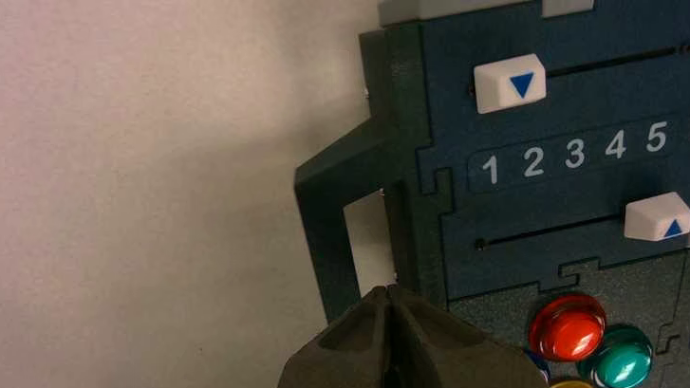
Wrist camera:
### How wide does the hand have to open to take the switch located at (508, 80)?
1.9 cm

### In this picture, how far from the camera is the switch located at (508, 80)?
11.3 cm

